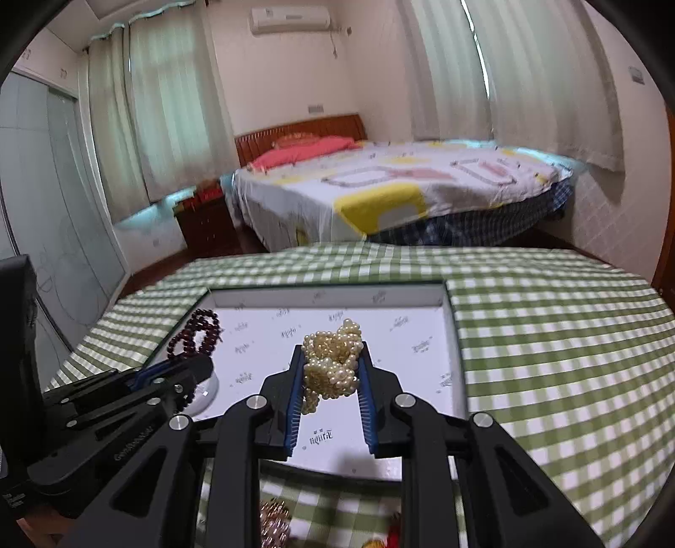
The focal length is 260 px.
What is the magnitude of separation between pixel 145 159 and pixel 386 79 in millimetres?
2273

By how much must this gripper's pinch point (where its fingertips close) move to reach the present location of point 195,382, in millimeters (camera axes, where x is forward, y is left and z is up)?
(5, 82, -20)

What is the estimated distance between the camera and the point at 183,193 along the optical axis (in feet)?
6.583

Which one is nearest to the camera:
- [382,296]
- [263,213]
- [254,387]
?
[254,387]

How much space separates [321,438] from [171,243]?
256.1 centimetres

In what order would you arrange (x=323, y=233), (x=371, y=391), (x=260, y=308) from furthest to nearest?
(x=323, y=233) > (x=260, y=308) > (x=371, y=391)

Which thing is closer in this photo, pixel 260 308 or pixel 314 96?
pixel 260 308

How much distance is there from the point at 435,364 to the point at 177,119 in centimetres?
257.9

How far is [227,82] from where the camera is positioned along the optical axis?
1.720 meters

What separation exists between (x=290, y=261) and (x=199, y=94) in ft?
7.601

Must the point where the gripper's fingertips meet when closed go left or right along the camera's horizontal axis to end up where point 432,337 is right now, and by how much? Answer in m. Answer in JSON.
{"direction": "right", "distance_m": 0.103}

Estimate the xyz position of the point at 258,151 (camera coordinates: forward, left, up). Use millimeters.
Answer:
(2119, 659, 1299)

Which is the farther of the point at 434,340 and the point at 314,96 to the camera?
the point at 314,96

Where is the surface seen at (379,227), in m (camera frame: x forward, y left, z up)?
(0.525, -0.105, 0.129)

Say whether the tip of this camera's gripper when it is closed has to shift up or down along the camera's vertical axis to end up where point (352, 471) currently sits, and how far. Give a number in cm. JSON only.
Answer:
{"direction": "down", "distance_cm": 9.4}

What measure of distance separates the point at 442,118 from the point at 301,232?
60.73 inches

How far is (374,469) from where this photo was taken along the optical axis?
0.491 feet

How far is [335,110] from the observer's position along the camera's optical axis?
2.286 metres

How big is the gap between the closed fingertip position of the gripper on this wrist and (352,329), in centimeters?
2.0

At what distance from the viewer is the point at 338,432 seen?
0.182 metres

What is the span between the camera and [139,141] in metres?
1.517

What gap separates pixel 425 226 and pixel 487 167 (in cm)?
54.6

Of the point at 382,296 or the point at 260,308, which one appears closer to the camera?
the point at 382,296

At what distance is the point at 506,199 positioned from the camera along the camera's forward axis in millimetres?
664

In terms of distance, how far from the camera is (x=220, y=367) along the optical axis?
0.267 metres

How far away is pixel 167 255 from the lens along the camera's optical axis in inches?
86.23

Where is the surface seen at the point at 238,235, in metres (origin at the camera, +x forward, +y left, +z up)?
(2.303, 0.844, 0.510)
